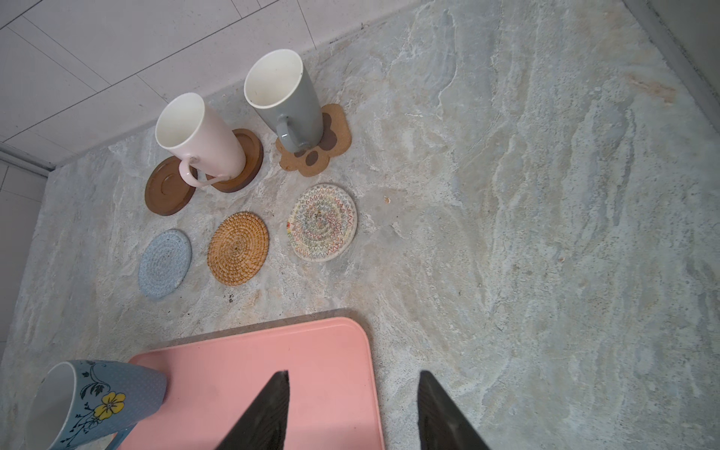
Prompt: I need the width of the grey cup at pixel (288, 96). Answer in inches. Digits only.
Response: 2.9

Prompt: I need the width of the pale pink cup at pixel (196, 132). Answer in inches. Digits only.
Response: 3.0

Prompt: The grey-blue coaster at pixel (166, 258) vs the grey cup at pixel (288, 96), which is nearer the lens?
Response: grey cup

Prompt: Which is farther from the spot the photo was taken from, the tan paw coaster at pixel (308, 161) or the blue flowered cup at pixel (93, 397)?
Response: tan paw coaster

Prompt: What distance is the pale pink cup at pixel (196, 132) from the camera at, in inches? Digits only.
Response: 12.5

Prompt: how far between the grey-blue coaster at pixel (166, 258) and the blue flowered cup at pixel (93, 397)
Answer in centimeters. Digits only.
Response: 20.3

